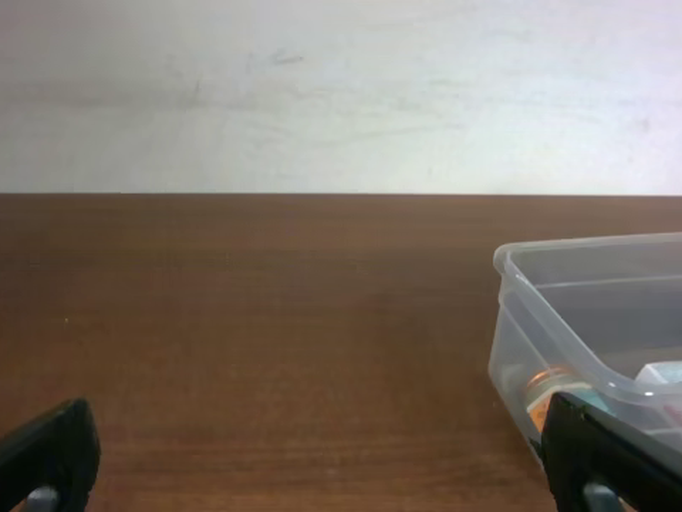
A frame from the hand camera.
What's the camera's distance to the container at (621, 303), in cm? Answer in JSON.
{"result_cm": 33.3}
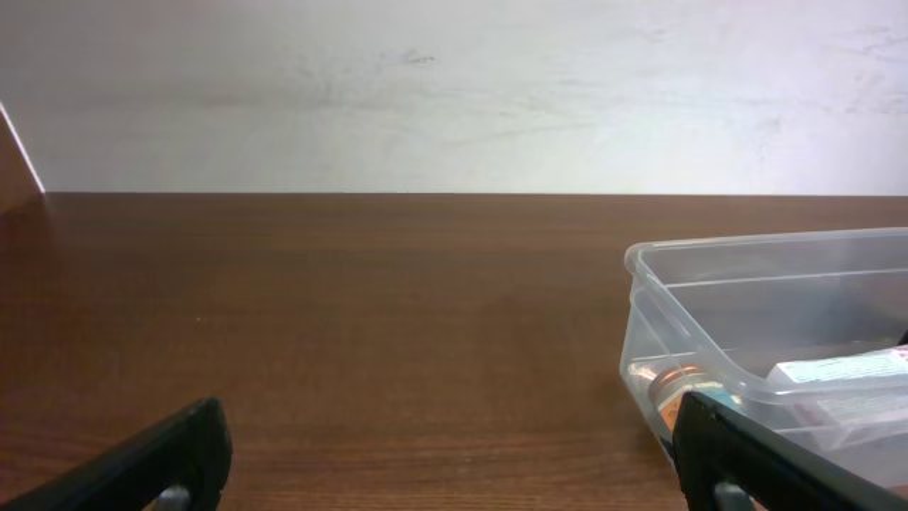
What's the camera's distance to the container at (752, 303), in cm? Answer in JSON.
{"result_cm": 33.3}
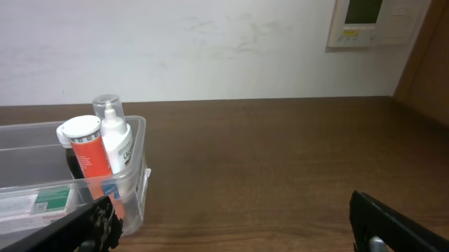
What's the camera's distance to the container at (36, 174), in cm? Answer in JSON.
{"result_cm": 33.2}
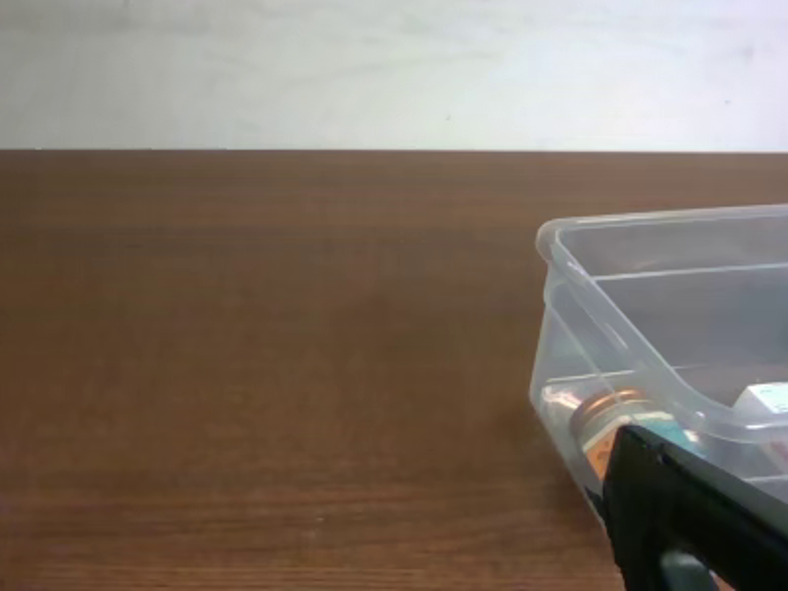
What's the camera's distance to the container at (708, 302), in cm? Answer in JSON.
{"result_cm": 33.3}
